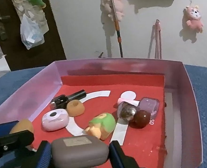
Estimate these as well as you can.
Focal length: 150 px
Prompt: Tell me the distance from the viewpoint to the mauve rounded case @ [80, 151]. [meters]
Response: I'd say 0.099 m.

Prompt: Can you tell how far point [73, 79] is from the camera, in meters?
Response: 0.361 m.

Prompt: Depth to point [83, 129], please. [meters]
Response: Estimated at 0.239 m.

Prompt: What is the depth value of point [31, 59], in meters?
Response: Maybe 1.126 m.

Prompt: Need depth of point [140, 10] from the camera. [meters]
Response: Approximately 1.208 m.

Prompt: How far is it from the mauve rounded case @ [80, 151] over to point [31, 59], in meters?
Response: Looks like 1.218 m.

